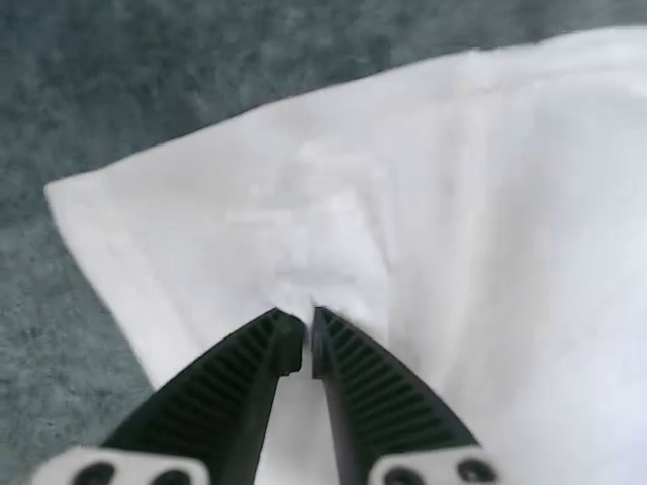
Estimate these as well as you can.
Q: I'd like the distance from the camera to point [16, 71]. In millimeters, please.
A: 94mm
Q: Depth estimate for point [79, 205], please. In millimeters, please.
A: 108mm
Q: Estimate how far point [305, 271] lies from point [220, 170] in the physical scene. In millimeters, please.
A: 33mm
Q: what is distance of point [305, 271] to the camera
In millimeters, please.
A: 119mm
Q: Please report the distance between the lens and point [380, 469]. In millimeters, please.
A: 74mm
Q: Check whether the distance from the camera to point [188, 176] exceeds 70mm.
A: yep
